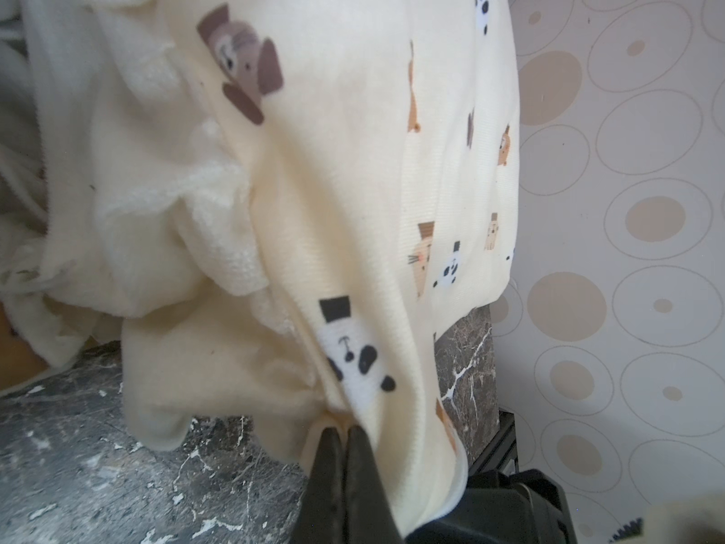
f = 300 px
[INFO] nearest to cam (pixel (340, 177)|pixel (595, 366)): pixel (340, 177)
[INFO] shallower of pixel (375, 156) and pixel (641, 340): pixel (375, 156)
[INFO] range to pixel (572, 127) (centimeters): 51.8
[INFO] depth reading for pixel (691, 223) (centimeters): 44.2
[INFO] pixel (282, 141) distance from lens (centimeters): 7.3
